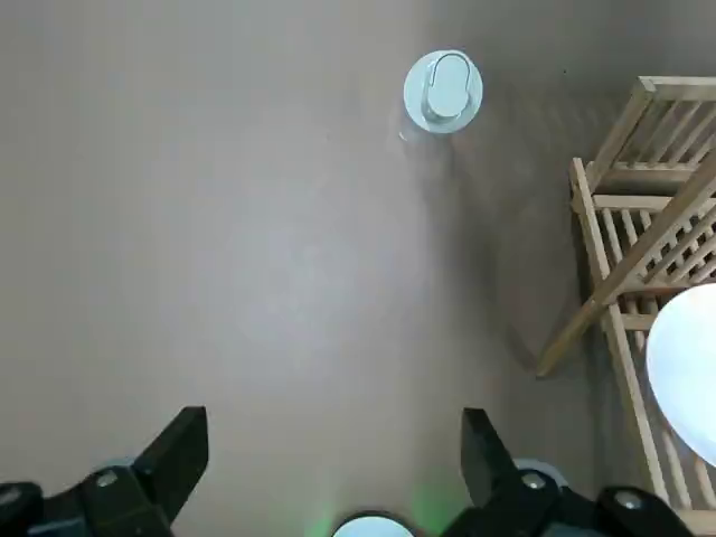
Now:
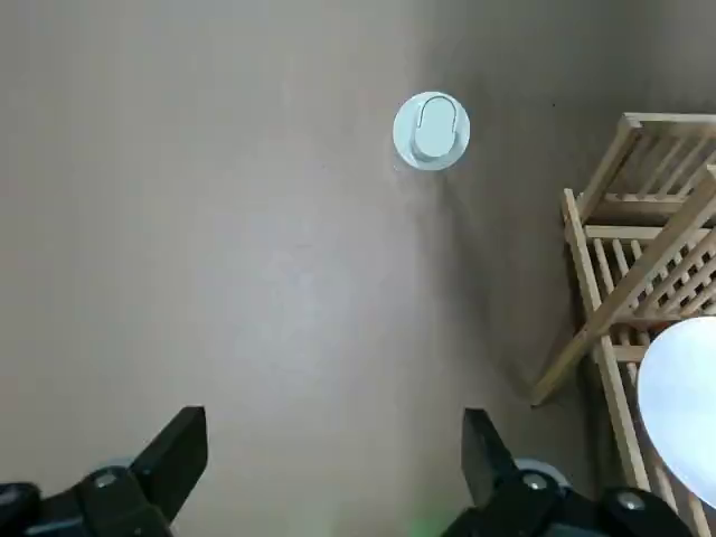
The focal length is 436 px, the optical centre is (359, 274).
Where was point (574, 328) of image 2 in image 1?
[581, 298]
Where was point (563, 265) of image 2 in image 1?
[570, 236]
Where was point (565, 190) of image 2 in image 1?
[574, 159]
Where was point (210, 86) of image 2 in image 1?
[212, 53]
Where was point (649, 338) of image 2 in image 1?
[657, 306]
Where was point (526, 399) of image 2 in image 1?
[532, 371]
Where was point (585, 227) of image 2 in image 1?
[594, 197]
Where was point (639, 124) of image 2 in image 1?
[653, 88]
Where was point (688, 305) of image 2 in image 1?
[697, 274]
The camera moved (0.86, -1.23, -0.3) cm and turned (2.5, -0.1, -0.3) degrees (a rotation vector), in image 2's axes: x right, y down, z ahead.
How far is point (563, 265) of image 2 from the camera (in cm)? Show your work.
Match in image 1: (570, 236)
Lens distortion: small
Corrected for the turn = (570, 236) rotated by (-2.5, 0.1, 0.3) degrees = (570, 256)
Parallax in y = 256 − 265 = -9 px, too small to triangulate
Depth by eye ≈ 57.9 cm
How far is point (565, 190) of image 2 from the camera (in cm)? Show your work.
Match in image 1: (574, 159)
Lens distortion: small
Corrected for the turn = (574, 159) rotated by (-2.5, 0.1, 0.3) degrees = (573, 180)
Parallax in y = 180 − 190 = -10 px
Pixels from centre = 180 − 274 = -94 px
Depth = (focal length × move down − pixels from centre × move ahead) / parallax = (436 × (-1.23) − (-94) × (-0.3)) / (-10) = (-536.28 − 28.2) / (-10) = -564.48 / (-10) = 56.4 cm
